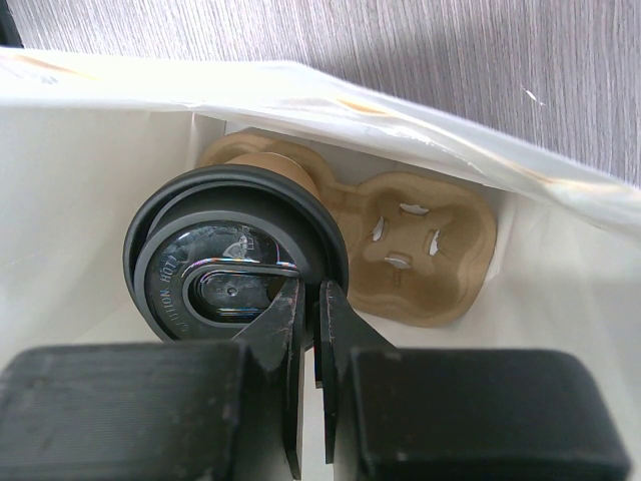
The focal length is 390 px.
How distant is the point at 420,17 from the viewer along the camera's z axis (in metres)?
0.27

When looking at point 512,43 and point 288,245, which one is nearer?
point 288,245

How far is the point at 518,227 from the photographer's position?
0.964 feet

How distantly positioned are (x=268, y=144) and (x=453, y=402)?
27.0 centimetres

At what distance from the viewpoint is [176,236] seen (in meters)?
0.14

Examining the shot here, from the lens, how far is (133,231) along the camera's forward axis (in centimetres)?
14.5

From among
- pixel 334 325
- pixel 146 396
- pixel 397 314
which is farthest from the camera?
pixel 397 314

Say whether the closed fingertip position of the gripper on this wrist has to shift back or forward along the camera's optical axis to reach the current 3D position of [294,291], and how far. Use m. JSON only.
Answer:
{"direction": "back", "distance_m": 0.023}

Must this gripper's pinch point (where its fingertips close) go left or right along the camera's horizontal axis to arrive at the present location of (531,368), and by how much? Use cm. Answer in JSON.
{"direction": "right", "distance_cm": 2.1}

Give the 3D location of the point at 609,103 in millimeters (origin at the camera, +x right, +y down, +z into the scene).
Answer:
(196, -93, 265)

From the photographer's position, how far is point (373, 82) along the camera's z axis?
282mm

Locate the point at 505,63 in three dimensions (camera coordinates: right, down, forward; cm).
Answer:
(12.6, -12.1, 26.6)

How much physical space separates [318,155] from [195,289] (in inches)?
6.43

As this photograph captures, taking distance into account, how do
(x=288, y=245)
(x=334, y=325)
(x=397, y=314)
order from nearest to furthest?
(x=334, y=325), (x=288, y=245), (x=397, y=314)

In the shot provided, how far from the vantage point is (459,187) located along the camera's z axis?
0.967 feet

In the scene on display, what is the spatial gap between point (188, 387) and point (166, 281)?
12.0 centimetres

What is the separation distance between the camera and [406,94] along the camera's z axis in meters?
0.28

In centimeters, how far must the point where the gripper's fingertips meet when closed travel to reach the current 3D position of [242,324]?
3.2

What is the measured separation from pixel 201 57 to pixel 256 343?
27.6 cm

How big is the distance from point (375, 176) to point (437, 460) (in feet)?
0.92

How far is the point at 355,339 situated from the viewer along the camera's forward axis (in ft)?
0.28

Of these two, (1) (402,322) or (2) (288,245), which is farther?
(1) (402,322)

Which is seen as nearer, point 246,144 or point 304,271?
point 304,271

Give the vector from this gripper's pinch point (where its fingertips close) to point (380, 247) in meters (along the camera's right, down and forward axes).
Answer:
(0.050, -0.012, 0.170)

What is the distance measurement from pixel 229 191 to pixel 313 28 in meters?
0.19

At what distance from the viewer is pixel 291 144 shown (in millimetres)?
283

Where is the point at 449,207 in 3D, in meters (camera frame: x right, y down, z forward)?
(0.098, -0.025, 0.301)
